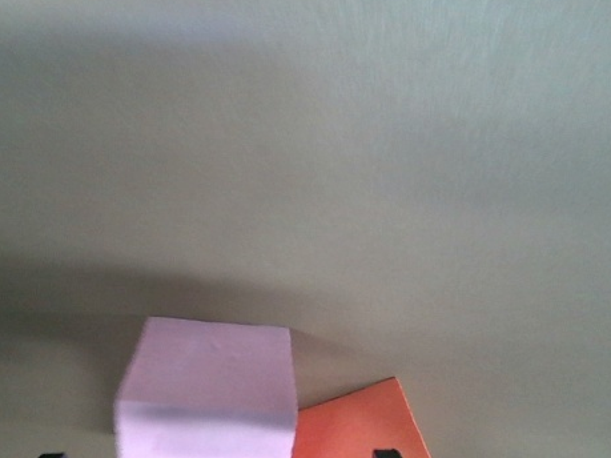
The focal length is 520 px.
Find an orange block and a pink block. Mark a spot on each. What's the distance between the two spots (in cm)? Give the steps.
Orange block: pixel (340, 430), depth ≈ 22.3 cm
Pink block: pixel (206, 397), depth ≈ 18.1 cm
Difference across the image ≈ 5.9 cm
Depth difference = 22.3 - 18.1 = 4.2 cm
Total distance = √(difference across the image² + depth difference²) = √(5.9² + 4.2²) = 7.2 cm
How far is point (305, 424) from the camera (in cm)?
23.7
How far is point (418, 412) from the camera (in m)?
0.245
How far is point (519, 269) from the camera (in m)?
0.215
